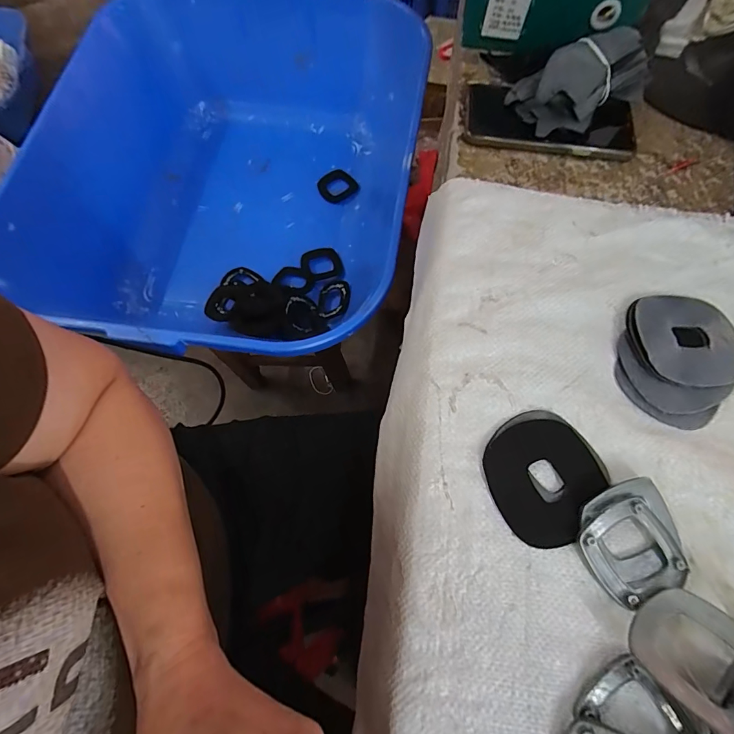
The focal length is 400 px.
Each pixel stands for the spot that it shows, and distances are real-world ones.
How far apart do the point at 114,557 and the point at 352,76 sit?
0.77 metres

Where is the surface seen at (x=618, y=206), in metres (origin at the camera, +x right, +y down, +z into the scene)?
(0.232, -0.148, 0.368)

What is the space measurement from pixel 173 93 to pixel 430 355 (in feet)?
2.45

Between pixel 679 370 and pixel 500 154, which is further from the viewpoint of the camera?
pixel 500 154

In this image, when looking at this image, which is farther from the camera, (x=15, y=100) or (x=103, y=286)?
(x=15, y=100)

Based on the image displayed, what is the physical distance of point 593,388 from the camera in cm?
30.3

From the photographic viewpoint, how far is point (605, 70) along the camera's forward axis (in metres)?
0.38

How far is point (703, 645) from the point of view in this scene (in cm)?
24.5

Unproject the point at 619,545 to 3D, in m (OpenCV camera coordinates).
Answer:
(0.168, 0.119, 0.266)

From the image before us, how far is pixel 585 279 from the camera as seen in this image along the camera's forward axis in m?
0.34

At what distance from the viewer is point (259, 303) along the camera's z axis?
1.932ft

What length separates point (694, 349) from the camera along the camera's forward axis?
305mm

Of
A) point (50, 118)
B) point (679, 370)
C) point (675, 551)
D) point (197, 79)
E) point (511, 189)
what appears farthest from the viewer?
point (197, 79)

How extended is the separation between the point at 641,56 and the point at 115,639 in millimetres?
608

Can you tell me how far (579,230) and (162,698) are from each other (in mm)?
429

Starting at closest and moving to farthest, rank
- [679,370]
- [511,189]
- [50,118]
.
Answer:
[679,370], [511,189], [50,118]

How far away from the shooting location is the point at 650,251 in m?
0.35

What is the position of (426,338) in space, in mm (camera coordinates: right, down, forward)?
(49, -23, 324)

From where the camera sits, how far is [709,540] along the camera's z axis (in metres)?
0.27

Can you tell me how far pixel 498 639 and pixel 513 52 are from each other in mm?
562

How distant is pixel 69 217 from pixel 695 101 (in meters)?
0.81

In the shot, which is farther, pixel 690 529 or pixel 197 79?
pixel 197 79

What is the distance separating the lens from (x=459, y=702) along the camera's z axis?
23.4cm
